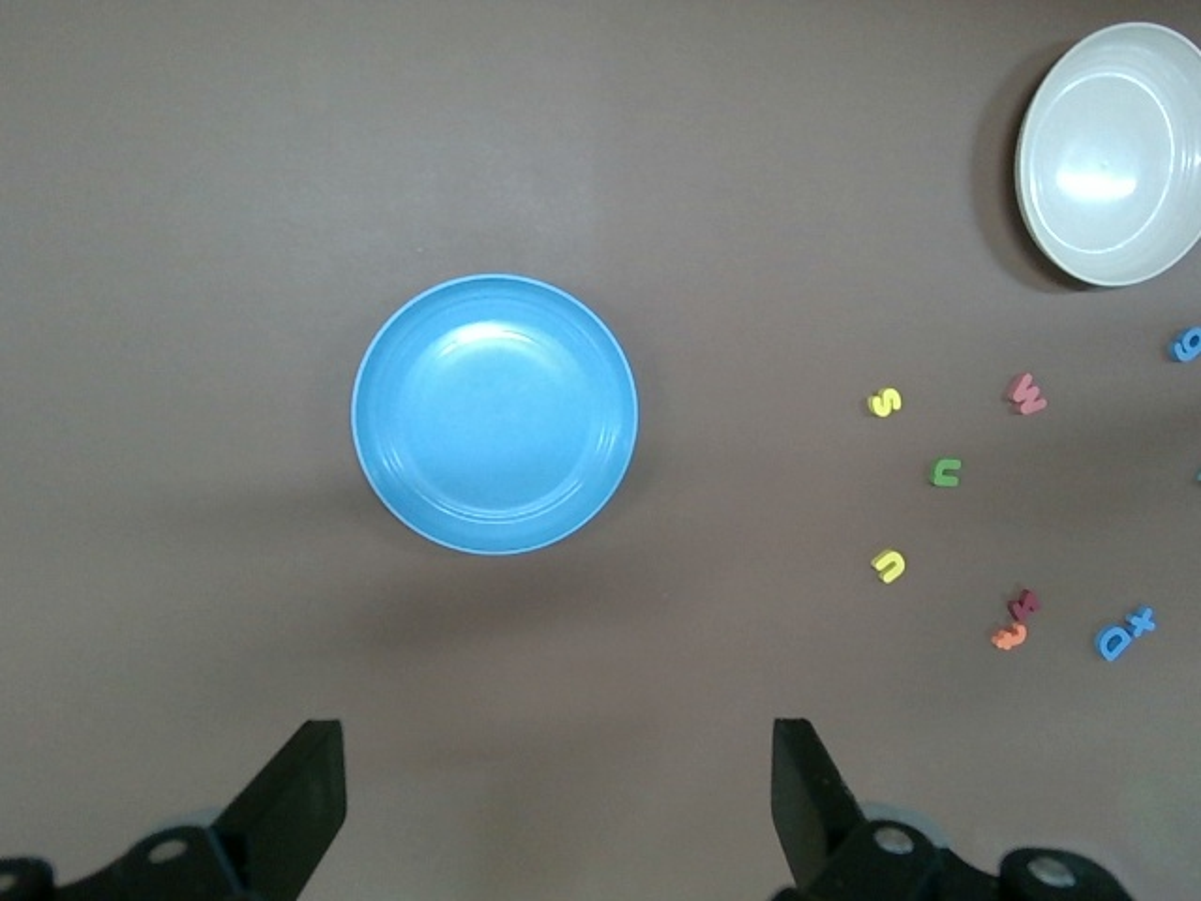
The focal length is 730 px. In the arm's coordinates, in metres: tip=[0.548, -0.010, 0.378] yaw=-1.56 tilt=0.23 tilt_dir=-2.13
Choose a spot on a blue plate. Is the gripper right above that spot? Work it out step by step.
Blue plate: pixel (496, 415)
Spot straight below the gripper: (492, 441)
Error right in the picture ≈ 0.004 m
Error up in the picture ≈ 0.018 m
Picture right, in the arm's axes = (cos(yaw), sin(yaw)) = (cos(-1.56), sin(-1.56)) = (0.011, -1.000)
Picture up, in the arm's axes = (-sin(yaw), cos(yaw)) = (1.000, 0.011)
Move = error right × picture right + error up × picture up = 0.004 × (0.011, -1.000) + 0.018 × (1.000, 0.011) = (0.018, -0.004) m
New position = tip + move = (0.548, -0.010) + (0.018, -0.004) = (0.566, -0.014) m
Length of the move = √(0.018² + (-0.004)²) = 0.018 m
Lined up (within 0.02 m)? 0.018 < 0.02, so yes
